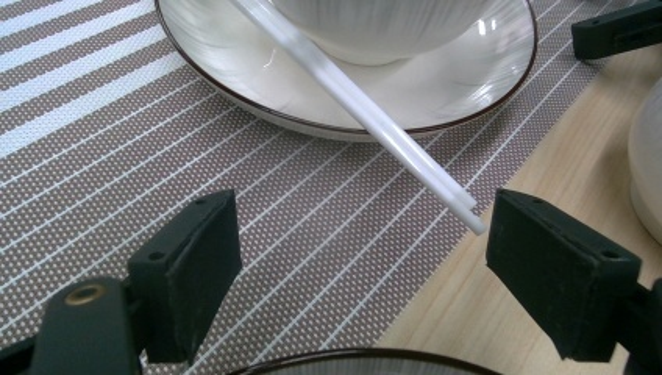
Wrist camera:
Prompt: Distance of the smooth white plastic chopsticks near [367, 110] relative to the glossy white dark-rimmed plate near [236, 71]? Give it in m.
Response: 0.09 m

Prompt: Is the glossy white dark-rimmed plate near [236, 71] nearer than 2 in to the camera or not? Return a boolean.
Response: False

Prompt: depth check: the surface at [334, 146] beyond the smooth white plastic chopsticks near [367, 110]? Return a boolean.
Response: True

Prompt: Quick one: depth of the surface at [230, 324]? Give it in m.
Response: 0.12 m

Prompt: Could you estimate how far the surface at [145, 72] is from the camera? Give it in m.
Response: 0.16 m

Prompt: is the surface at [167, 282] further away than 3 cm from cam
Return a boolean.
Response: True

